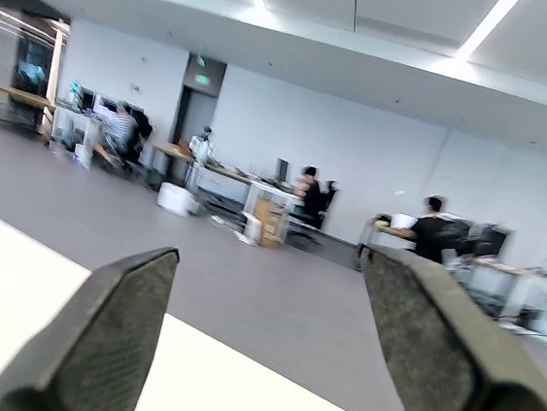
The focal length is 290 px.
- the spot at 396,263 depth from viewpoint: 7.3 cm
- Distance (the spot at 91,282, the spot at 124,281): 0.7 cm
- the spot at 91,282 depth estimate: 6.9 cm
- the spot at 138,345 observed depth: 7.3 cm
- the spot at 142,259 depth from viewpoint: 8.0 cm
- camera range to the spot at 132,331: 7.0 cm
- the spot at 124,281 camera distance: 6.9 cm
- depth to the spot at 457,375: 5.4 cm
